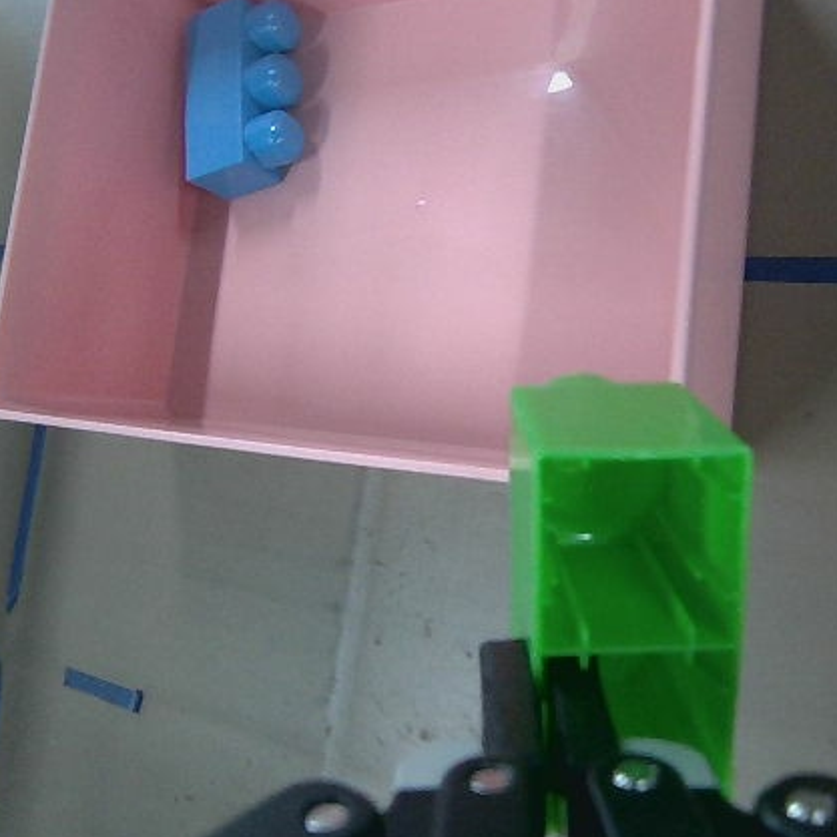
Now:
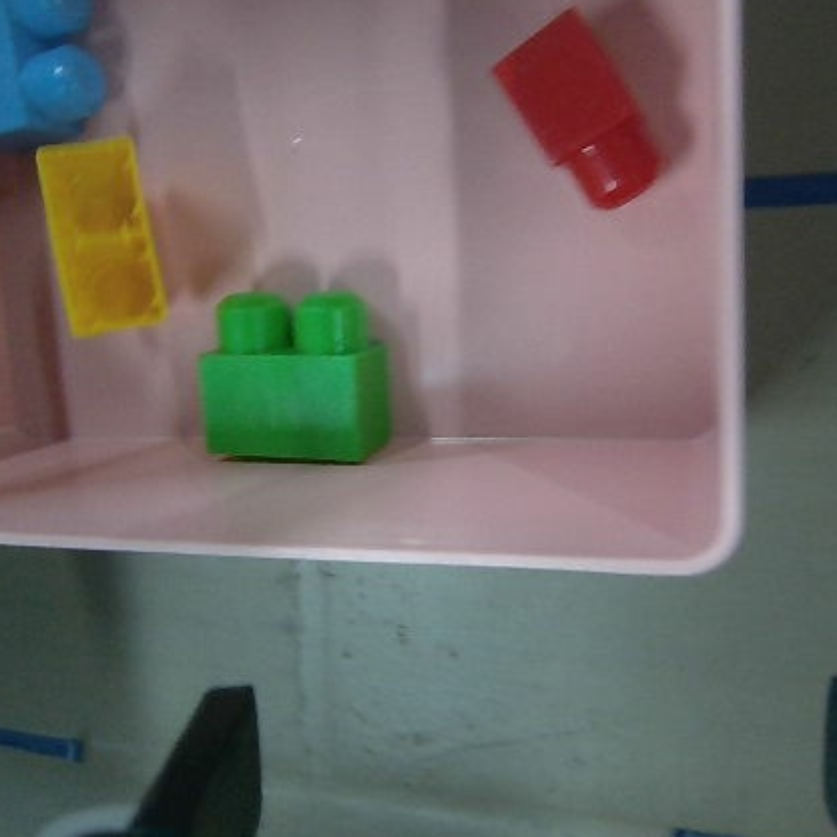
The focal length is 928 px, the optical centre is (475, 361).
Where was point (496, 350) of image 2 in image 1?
hidden
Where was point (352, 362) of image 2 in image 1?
hidden
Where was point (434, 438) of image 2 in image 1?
hidden
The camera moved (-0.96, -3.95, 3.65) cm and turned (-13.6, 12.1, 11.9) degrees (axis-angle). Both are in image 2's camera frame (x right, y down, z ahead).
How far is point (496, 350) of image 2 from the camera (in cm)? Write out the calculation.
Same point in image 1: hidden, so can't triangulate
Depth by eye: about 34.2 cm
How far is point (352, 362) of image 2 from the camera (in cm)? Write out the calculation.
Same point in image 1: hidden, so can't triangulate
Depth by eye: about 32.5 cm
